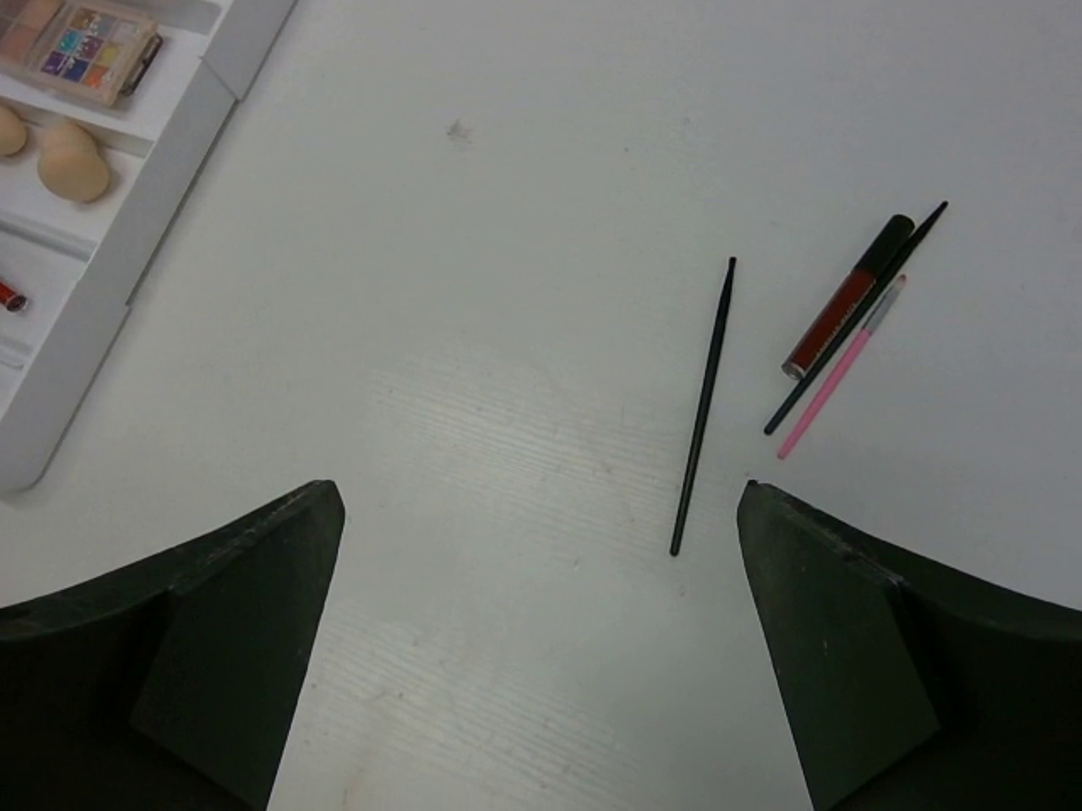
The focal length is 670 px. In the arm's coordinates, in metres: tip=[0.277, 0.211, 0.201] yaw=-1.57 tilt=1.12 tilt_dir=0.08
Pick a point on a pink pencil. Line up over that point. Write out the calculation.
Pink pencil: at (839, 375)
Going straight down, the gripper lands at: (605, 544)
Offset right in the image ≈ 0.122 m
Offset up in the image ≈ 0.083 m
Image right, in the arm's axes = (cos(yaw), sin(yaw)) = (cos(-1.57), sin(-1.57)) = (0.001, -1.000)
Image up, in the arm's axes = (-sin(yaw), cos(yaw)) = (1.000, 0.001)
Move = offset right * image right + offset up * image up = 0.122 * (0.001, -1.000) + 0.083 * (1.000, 0.001) = (0.083, -0.122) m
Target = tip + move = (0.277, 0.211) + (0.083, -0.122) = (0.360, 0.089) m
Distance to move = sqrt(0.083^2 + (-0.122)^2) = 0.148 m
Lined up before moving (within 0.02 m)? 0.148 >= 0.02, so no
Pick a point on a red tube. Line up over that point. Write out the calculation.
Red tube: at (842, 301)
Going straight down, the gripper lands at: (605, 544)
Offset right in the image ≈ 0.127 m
Offset up in the image ≈ 0.120 m
Image right, in the arm's axes = (cos(yaw), sin(yaw)) = (cos(-1.57), sin(-1.57)) = (0.001, -1.000)
Image up, in the arm's axes = (-sin(yaw), cos(yaw)) = (1.000, 0.001)
Move = offset right * image right + offset up * image up = 0.127 * (0.001, -1.000) + 0.120 * (1.000, 0.001) = (0.120, -0.127) m
Target = tip + move = (0.277, 0.211) + (0.120, -0.127) = (0.397, 0.084) m
Distance to move = sqrt(0.120^2 + (-0.127)^2) = 0.175 m
Lined up before moving (within 0.02 m)? 0.175 >= 0.02, so no
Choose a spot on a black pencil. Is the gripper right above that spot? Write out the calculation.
Black pencil: at (879, 288)
Going straight down, the gripper lands at: (605, 544)
Offset right in the image ≈ 0.148 m
Offset up in the image ≈ 0.129 m
Image right, in the arm's axes = (cos(yaw), sin(yaw)) = (cos(-1.57), sin(-1.57)) = (0.001, -1.000)
Image up, in the arm's axes = (-sin(yaw), cos(yaw)) = (1.000, 0.001)
Move = offset right * image right + offset up * image up = 0.148 * (0.001, -1.000) + 0.129 * (1.000, 0.001) = (0.129, -0.148) m
Target = tip + move = (0.277, 0.211) + (0.129, -0.148) = (0.406, 0.063) m
Distance to move = sqrt(0.129^2 + (-0.148)^2) = 0.196 m
Lined up (within 0.02 m)? 0.196 >= 0.02, so no
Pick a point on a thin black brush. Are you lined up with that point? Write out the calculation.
Thin black brush: at (704, 406)
Going straight down, the gripper lands at: (605, 544)
Offset right in the image ≈ 0.054 m
Offset up in the image ≈ 0.070 m
Image right, in the arm's axes = (cos(yaw), sin(yaw)) = (cos(-1.57), sin(-1.57)) = (0.001, -1.000)
Image up, in the arm's axes = (-sin(yaw), cos(yaw)) = (1.000, 0.001)
Move = offset right * image right + offset up * image up = 0.054 * (0.001, -1.000) + 0.070 * (1.000, 0.001) = (0.070, -0.054) m
Target = tip + move = (0.277, 0.211) + (0.070, -0.054) = (0.347, 0.157) m
Distance to move = sqrt(0.070^2 + (-0.054)^2) = 0.088 m
Lined up (within 0.02 m)? 0.088 >= 0.02, so no
